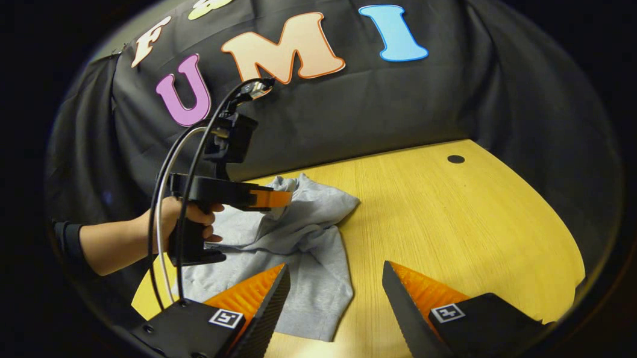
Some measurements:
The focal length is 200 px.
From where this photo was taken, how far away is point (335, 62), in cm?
46.0 centimetres

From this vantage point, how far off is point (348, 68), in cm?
46.5 centimetres

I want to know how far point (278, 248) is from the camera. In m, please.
0.315 metres

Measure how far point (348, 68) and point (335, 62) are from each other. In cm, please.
4.1 centimetres

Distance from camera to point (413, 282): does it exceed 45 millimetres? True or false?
true

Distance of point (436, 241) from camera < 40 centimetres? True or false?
true

